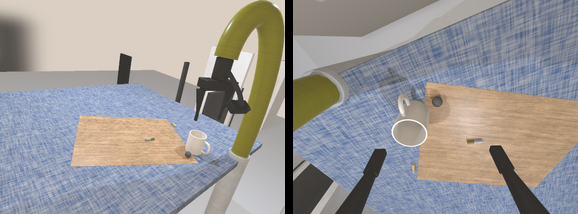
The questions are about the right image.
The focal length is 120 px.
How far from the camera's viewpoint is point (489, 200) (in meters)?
0.553

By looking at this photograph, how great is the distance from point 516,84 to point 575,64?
123mm

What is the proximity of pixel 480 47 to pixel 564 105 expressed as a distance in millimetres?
276

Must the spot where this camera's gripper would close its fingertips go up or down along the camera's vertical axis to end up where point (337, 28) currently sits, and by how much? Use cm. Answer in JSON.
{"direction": "up", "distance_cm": 44.0}

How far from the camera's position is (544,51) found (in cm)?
25.6

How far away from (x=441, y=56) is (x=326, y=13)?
0.515m

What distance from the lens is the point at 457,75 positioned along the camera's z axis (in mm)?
280

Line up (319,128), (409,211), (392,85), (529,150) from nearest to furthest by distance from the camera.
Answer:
(392,85)
(319,128)
(529,150)
(409,211)

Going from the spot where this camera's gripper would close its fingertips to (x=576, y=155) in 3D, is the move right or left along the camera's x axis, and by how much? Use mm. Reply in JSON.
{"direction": "right", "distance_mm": 471}

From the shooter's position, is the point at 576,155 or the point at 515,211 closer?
the point at 576,155

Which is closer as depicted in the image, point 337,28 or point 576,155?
point 576,155

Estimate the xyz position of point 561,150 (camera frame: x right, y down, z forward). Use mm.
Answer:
(409, 142, 399)

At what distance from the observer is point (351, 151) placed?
1.304 ft

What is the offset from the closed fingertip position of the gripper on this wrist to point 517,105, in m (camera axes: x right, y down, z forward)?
(0.211, -0.044, 0.202)

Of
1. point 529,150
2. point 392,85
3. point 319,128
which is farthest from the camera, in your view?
point 529,150

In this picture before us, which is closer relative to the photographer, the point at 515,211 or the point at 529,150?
the point at 529,150

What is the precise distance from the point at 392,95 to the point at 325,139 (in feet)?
0.877

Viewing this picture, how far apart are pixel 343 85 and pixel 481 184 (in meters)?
0.571

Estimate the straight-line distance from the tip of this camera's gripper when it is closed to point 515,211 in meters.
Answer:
0.786

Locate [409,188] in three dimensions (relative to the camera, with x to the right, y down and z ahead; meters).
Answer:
(-0.107, 0.336, 0.505)

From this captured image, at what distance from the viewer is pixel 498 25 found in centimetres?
23.4

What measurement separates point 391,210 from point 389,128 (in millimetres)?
511

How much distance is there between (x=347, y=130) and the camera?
357 mm

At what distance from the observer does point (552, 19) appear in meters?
0.229

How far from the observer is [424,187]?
50.2 centimetres

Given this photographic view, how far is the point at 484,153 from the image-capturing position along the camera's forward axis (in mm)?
403

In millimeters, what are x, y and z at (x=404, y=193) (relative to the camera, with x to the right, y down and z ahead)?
(-132, 368, 523)
